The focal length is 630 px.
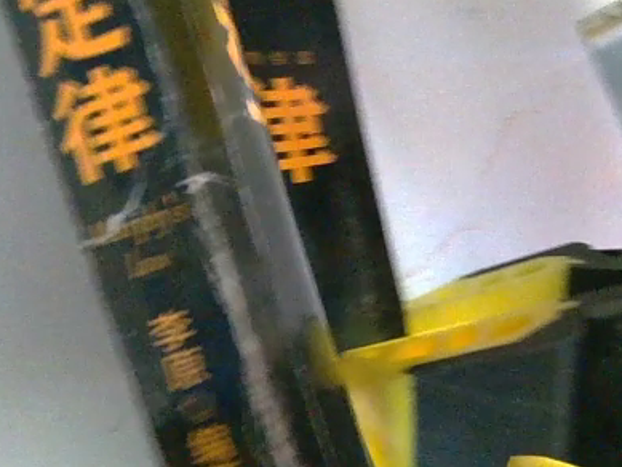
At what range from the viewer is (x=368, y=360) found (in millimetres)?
147

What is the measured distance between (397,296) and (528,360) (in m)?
0.066

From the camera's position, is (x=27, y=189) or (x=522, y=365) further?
(x=27, y=189)

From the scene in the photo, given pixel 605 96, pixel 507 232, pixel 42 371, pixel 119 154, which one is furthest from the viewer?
pixel 605 96

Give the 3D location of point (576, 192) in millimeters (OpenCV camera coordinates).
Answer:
(113, -17, 258)

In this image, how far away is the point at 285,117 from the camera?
167 mm

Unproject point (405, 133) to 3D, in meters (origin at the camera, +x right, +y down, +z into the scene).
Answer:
(0.031, -0.033, 0.208)

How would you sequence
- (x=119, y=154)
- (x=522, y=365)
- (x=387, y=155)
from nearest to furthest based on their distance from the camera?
(x=119, y=154), (x=522, y=365), (x=387, y=155)

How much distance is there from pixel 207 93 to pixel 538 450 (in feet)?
0.322

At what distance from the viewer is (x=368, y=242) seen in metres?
0.178

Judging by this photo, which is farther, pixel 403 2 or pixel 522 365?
pixel 403 2

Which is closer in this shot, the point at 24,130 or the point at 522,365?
the point at 522,365

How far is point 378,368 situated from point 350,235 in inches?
1.78

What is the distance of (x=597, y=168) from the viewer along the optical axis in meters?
0.268

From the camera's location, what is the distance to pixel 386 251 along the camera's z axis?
7.10 inches

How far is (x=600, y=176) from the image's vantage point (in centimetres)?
26.8

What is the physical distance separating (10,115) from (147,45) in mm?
101

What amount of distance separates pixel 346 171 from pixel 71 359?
0.275 feet

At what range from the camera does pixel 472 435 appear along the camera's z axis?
12.6cm

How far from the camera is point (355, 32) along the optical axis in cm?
20.0

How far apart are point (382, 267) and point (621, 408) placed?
77 millimetres

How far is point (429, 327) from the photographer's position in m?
0.179

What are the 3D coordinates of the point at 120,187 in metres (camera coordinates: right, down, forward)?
(-0.018, -0.004, 0.061)
